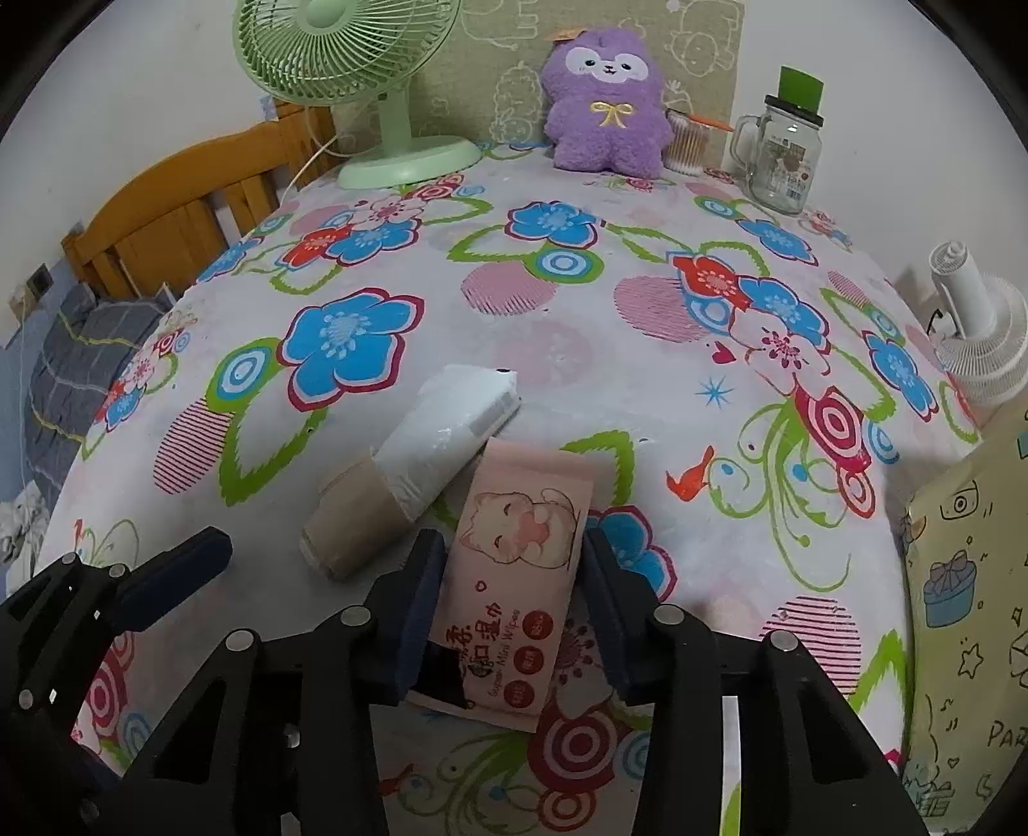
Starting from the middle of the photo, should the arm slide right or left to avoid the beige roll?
right
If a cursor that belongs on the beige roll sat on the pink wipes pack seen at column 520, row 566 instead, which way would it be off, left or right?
right
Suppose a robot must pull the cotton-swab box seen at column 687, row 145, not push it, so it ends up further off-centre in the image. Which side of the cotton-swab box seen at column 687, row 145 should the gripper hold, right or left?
right
